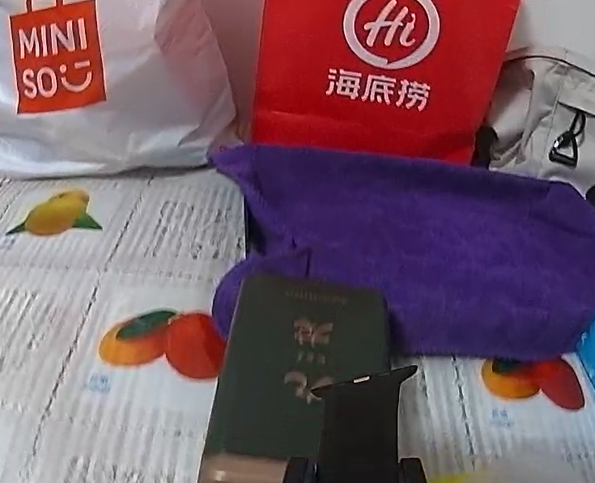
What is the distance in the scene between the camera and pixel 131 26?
33.9cm

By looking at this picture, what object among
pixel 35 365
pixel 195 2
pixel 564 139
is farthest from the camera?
pixel 564 139

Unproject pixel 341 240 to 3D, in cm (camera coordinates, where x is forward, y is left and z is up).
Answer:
(39.6, -3.4, 0.1)

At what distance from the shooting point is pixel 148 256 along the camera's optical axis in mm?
360

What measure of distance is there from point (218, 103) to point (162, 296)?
0.709 feet

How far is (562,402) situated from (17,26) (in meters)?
0.50

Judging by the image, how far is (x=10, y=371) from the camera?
26.2 cm

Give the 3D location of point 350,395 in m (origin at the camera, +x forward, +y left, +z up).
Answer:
(0.128, -0.014, -0.041)

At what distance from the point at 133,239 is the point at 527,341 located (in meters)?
0.30

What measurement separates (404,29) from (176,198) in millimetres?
253

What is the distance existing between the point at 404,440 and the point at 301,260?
150mm

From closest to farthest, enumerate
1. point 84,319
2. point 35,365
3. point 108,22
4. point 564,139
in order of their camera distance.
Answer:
point 35,365
point 84,319
point 108,22
point 564,139

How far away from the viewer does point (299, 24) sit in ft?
1.40

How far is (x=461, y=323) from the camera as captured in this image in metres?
0.30

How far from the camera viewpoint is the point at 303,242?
0.38 metres

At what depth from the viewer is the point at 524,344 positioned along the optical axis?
30.9 centimetres

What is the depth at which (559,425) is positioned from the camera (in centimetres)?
27.6

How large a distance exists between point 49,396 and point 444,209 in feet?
1.22

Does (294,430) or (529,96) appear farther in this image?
(529,96)

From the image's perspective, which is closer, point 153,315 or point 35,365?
point 35,365

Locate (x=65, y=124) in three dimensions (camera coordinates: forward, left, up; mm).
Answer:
(385, 197, 107)

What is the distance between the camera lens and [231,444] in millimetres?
181

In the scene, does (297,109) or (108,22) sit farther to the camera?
(297,109)
